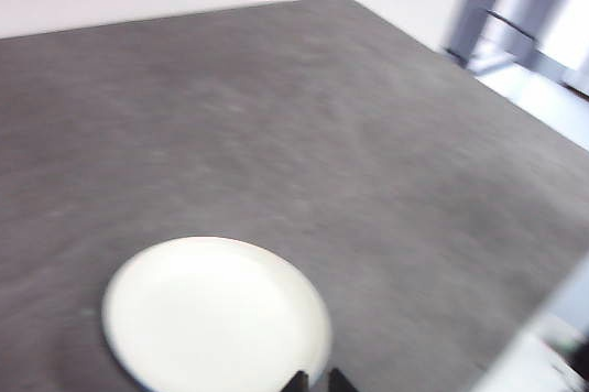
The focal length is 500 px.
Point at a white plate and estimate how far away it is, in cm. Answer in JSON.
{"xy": [211, 319], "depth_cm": 49.7}
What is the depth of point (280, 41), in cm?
94.0
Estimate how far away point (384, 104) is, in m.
0.885
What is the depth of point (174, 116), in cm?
70.6
